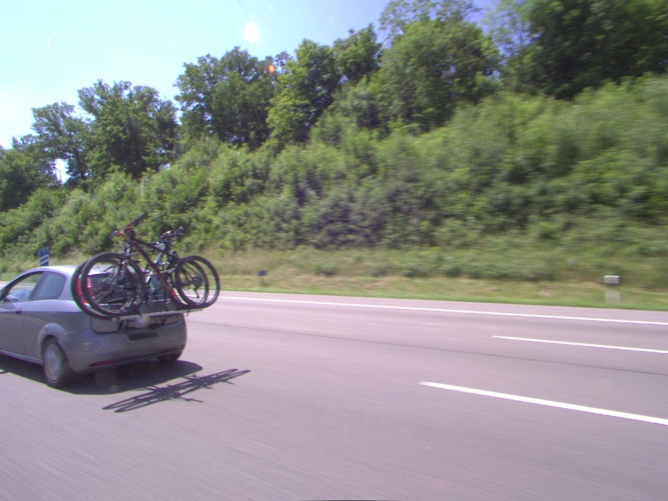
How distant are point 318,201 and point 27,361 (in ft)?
74.0

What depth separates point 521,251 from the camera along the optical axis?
1861cm

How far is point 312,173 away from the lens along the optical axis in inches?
1160

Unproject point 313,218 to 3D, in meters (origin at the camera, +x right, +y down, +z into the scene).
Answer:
(-1.27, -1.98, 26.25)

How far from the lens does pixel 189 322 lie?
4257 mm

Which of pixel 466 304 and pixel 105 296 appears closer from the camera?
pixel 105 296

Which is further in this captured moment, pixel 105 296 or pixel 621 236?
pixel 621 236

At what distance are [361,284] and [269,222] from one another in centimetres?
1139

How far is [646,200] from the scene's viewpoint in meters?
17.5

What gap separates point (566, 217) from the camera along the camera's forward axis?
62.1ft

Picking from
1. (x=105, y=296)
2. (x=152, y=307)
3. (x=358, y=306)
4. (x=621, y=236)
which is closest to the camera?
(x=152, y=307)

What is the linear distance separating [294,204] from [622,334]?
22058 mm

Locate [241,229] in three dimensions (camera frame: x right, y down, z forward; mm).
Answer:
(-7022, -1498, 31538)

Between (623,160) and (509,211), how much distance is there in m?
5.98

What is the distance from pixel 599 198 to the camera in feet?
60.3

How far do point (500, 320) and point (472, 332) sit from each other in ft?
8.24

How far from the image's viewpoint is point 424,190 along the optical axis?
23082mm

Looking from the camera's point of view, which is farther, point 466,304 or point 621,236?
point 621,236

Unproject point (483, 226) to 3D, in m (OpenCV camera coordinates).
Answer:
(7.65, -1.15, 20.66)

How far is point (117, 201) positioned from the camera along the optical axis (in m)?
44.3

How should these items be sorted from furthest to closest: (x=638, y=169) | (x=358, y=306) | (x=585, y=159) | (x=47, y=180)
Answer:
1. (x=47, y=180)
2. (x=585, y=159)
3. (x=638, y=169)
4. (x=358, y=306)

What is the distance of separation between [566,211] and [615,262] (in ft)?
13.8

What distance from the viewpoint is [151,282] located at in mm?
4240
